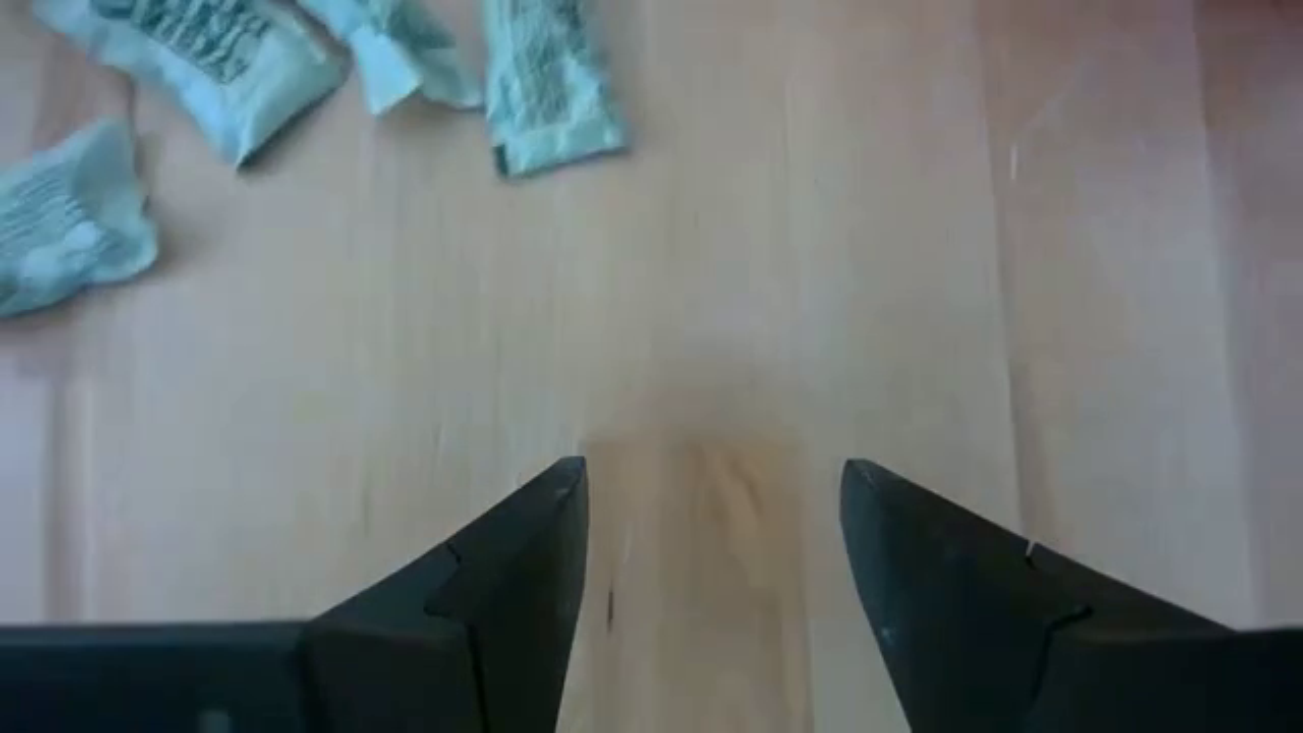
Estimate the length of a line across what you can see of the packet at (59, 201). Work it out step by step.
Actual size ≈ 2.8 cm
Opposite edges: (47, 152), (81, 288)
Apparent size = √((81 − 47)² + (288 − 152)²) = 140 px
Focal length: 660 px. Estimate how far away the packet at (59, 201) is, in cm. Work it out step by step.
Depth = focal length × actual size ÷ apparent size = 660 × 2.8 ÷ 140 = 13.2 cm
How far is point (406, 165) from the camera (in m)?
0.133
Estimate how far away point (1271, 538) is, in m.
0.130
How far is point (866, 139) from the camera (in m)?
0.135
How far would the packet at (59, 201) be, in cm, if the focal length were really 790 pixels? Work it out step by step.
Depth = focal length × actual size ÷ apparent size = 790 × 2.8 ÷ 140 = 15.8 cm
